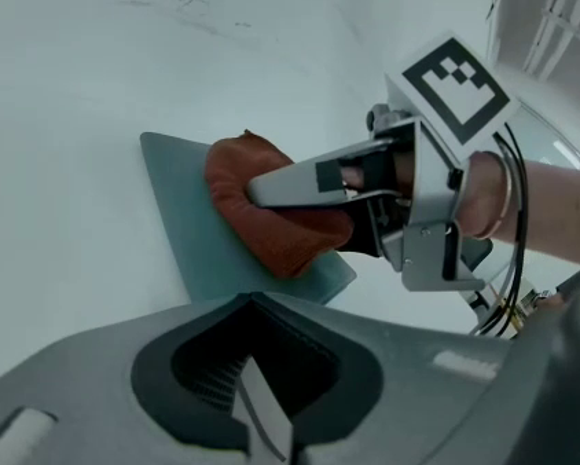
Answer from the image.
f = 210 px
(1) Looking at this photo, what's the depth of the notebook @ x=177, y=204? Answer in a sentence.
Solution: That's 143 millimetres.
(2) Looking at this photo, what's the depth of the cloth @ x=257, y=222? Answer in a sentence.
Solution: That's 151 millimetres.
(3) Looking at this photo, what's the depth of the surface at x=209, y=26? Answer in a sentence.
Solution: That's 179 millimetres.
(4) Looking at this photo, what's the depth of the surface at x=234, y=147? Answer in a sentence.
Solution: That's 165 millimetres.
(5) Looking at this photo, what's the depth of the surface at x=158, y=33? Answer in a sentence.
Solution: That's 149 millimetres.
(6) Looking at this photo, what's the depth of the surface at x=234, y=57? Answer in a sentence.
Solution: That's 235 millimetres.
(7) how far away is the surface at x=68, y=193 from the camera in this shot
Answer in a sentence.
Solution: It's 94 millimetres away.
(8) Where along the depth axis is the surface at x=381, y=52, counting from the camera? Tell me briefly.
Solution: 405 millimetres or so.
